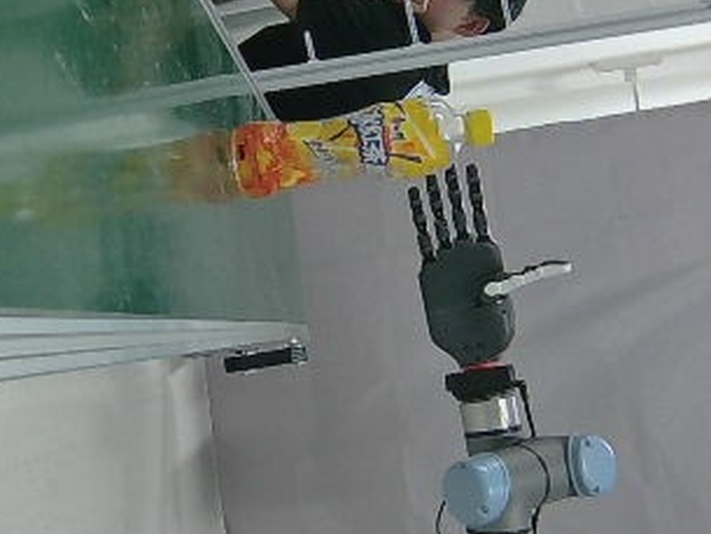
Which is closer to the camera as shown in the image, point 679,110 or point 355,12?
point 679,110

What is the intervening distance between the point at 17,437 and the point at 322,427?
92.0 centimetres

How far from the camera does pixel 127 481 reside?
118.1 cm

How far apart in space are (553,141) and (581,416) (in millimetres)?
438

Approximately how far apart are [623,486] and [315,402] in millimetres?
492

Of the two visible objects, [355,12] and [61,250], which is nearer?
[61,250]

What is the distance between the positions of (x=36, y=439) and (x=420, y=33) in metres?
1.25

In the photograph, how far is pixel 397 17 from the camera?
196.0 cm

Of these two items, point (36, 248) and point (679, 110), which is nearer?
point (36, 248)

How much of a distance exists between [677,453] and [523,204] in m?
0.45

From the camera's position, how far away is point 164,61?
64.6 centimetres

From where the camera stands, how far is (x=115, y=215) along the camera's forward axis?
46.1 centimetres

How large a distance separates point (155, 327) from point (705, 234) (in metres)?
1.38

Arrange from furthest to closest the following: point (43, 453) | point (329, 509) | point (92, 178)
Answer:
point (329, 509) > point (43, 453) > point (92, 178)

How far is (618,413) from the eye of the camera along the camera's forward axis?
1.74 metres

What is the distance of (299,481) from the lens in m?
1.74

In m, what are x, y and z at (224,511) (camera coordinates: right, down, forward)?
(-0.213, 0.400, 1.746)

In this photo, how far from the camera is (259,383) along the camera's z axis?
5.742 feet

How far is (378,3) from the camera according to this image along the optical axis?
1.97 meters

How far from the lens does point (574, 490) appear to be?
1279 millimetres

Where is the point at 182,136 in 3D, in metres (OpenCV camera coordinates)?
(-0.111, -0.084, 0.687)

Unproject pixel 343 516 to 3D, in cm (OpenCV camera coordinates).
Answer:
(-2.0, 40.1, 173.6)

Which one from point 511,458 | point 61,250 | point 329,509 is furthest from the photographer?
point 329,509
